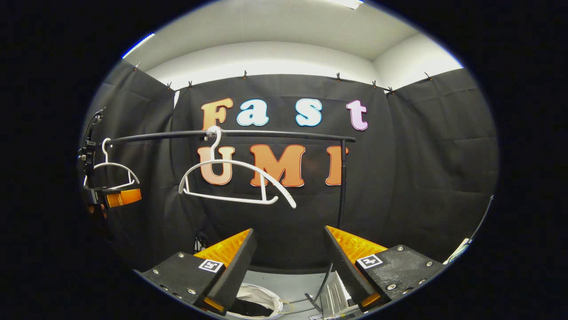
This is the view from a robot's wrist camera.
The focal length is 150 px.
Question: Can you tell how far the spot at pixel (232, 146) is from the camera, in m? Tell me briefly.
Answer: Roughly 1.008 metres.

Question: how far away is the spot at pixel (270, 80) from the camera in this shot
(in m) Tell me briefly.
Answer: About 1.031 metres from the camera.

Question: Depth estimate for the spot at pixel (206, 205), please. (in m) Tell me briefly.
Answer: Looks like 1.078 metres.

